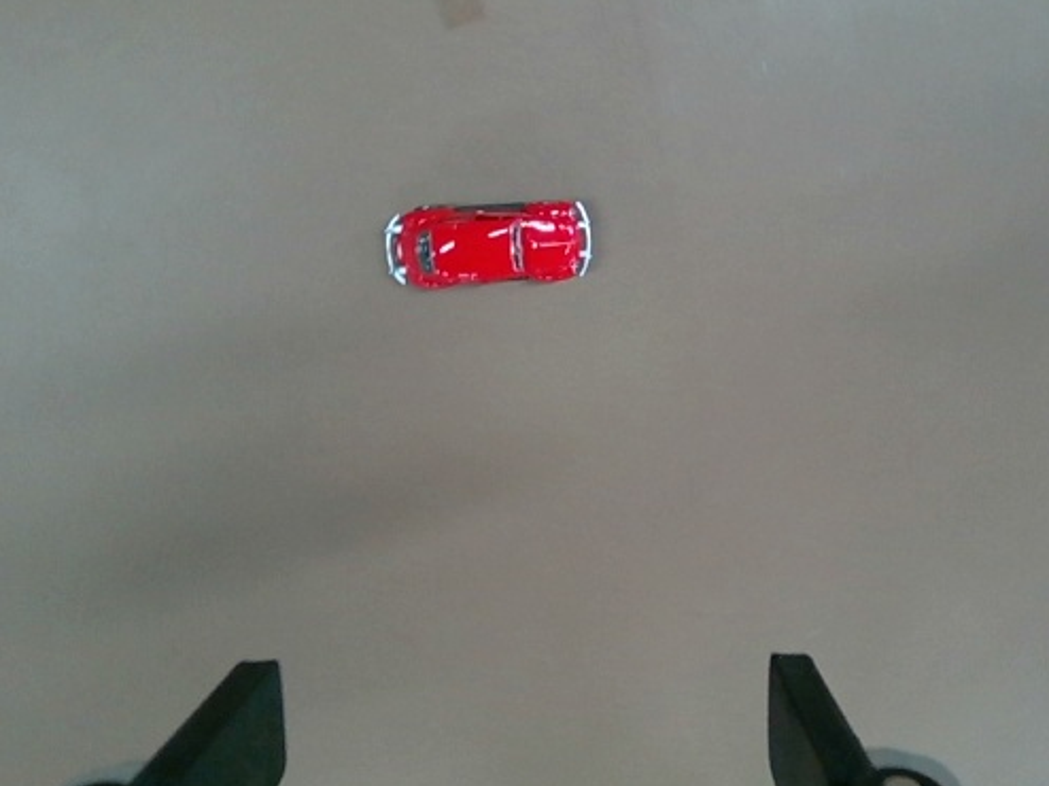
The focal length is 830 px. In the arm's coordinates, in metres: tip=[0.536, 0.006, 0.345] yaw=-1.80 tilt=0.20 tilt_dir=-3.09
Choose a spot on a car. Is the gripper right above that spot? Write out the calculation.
Car: at (440, 245)
Where the gripper would land: (530, 303)
Offset right in the picture ≈ -0.050 m
Offset up in the picture ≈ 0.041 m
Picture right, in the arm's axes = (cos(yaw), sin(yaw)) = (cos(-1.80), sin(-1.80)) = (-0.227, -0.974)
Picture up, in the arm's axes = (-sin(yaw), cos(yaw)) = (0.974, -0.227)
Move = offset right * picture right + offset up * picture up = -0.050 * (-0.227, -0.974) + 0.041 * (0.974, -0.227) = (0.051, 0.039) m
Goal = tip + move = (0.536, 0.006) + (0.051, 0.039) = (0.587, 0.045) m
Length of the move = sqrt(0.051^2 + 0.039^2) = 0.064 m
Lined up (within 0.02 m)? 0.064 >= 0.02, so no
